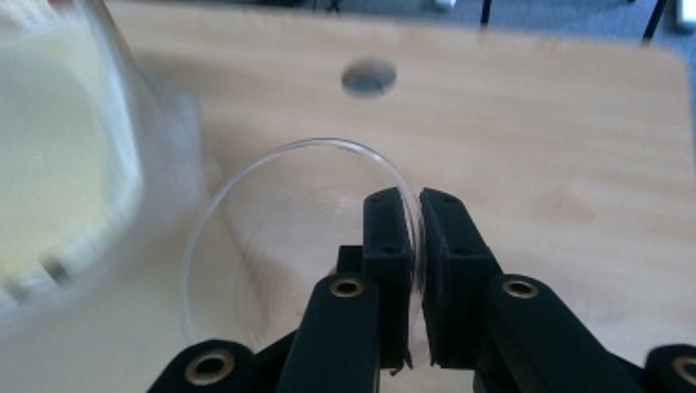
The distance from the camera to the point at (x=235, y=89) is 38.8 centimeters.
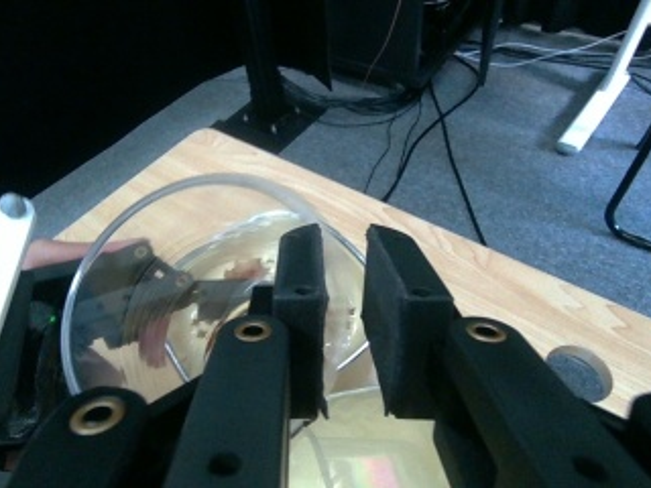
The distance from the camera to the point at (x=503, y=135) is 153.7 centimeters.
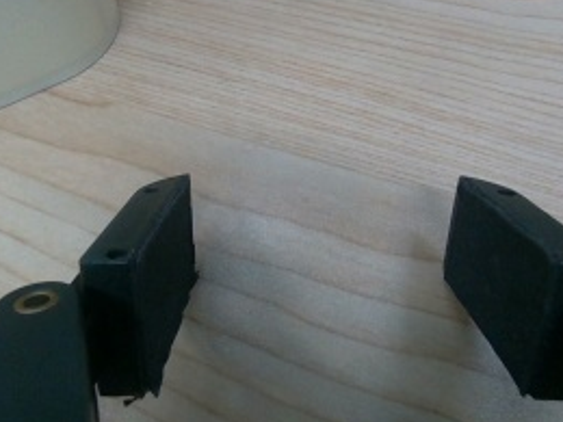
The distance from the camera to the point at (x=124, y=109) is 13.2 centimeters.
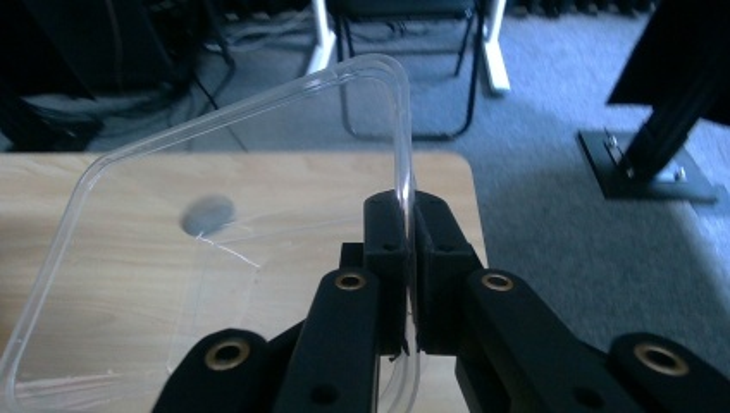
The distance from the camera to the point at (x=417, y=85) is 152.0 centimeters.
